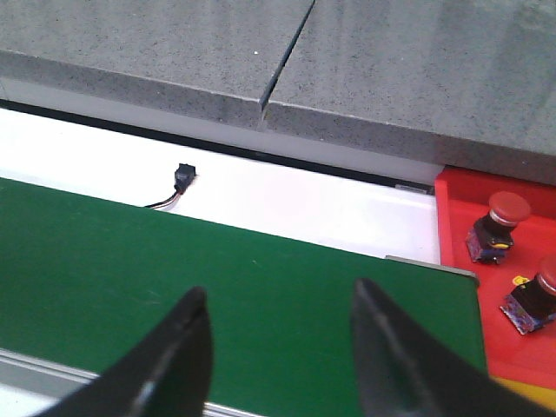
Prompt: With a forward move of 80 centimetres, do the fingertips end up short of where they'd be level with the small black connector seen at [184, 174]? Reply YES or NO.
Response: NO

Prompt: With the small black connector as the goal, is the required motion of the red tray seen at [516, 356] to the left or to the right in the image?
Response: left

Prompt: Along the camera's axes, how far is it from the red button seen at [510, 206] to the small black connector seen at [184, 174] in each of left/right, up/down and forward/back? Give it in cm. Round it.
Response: left: 33 centimetres, then up: 4 centimetres, then forward: 10 centimetres

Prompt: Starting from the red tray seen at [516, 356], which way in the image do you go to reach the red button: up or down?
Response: up

